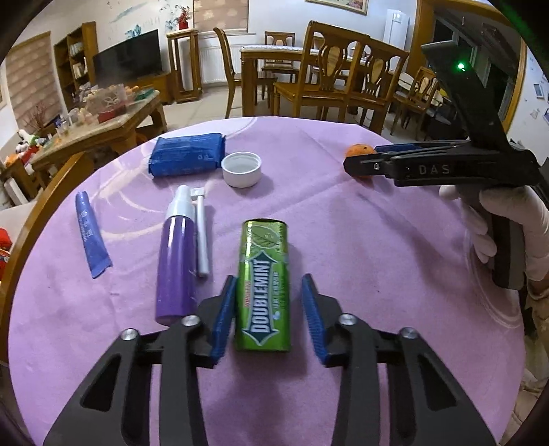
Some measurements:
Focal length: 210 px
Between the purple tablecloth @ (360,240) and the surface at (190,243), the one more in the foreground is the surface at (190,243).
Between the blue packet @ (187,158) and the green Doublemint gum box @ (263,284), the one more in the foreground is the green Doublemint gum box.
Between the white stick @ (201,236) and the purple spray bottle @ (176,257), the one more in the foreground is the purple spray bottle.
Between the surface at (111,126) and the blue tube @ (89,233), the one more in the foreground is the blue tube @ (89,233).
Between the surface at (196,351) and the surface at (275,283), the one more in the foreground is the surface at (196,351).
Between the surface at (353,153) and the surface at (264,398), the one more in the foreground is the surface at (264,398).
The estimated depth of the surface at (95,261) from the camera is 13.3 centimeters.
